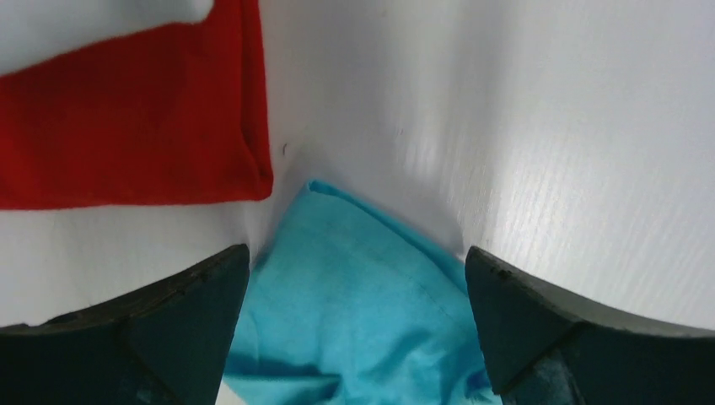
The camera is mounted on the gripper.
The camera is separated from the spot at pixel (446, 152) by 5.4 inches.
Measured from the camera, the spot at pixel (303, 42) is 4.8 inches away.
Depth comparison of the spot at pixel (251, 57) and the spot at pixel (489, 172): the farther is the spot at pixel (489, 172).
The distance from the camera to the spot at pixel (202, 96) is 4.3 inches.
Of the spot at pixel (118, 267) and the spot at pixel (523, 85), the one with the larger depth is the spot at pixel (118, 267).
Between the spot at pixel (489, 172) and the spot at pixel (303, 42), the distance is 3.3 inches.
